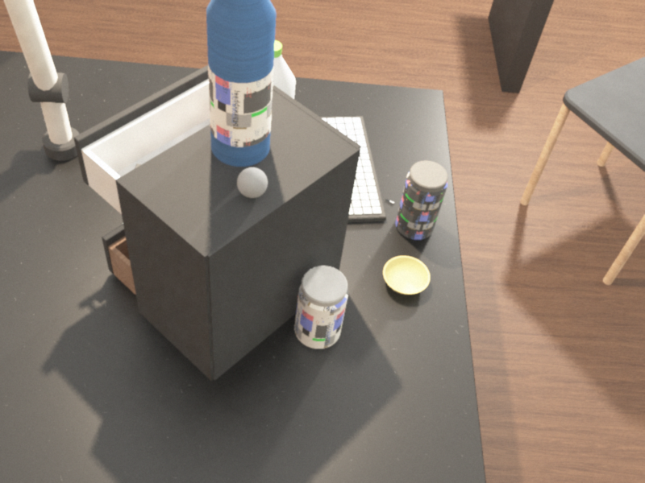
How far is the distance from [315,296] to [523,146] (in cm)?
173.1

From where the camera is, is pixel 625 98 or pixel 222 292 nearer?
pixel 222 292

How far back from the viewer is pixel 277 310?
4.205ft

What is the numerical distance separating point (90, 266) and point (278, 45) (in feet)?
1.730

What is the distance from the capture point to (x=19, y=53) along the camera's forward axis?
5.702 ft

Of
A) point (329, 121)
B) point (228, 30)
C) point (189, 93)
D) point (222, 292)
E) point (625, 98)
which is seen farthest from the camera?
point (625, 98)

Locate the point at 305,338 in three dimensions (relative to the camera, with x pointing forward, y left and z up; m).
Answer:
(1.291, 0.028, -0.167)

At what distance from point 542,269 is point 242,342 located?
54.42 inches

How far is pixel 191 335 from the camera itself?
47.22 inches

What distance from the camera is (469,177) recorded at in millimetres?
2585

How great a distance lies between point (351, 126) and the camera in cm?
165.6

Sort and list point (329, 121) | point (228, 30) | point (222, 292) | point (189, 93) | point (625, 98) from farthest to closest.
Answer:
1. point (625, 98)
2. point (329, 121)
3. point (189, 93)
4. point (222, 292)
5. point (228, 30)

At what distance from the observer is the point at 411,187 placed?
1.392 meters

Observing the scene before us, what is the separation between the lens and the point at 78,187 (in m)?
1.497

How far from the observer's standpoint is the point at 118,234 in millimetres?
1300

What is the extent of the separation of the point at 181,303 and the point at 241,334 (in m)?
0.127

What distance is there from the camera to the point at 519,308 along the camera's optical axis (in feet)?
7.389

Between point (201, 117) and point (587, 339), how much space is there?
1.427 meters

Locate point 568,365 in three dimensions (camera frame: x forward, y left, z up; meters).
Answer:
(2.142, -0.700, -0.353)

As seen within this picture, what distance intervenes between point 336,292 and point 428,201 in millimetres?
296

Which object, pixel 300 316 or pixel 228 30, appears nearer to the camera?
pixel 228 30

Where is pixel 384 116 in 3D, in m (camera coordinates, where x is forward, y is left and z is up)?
(1.714, -0.142, 0.286)
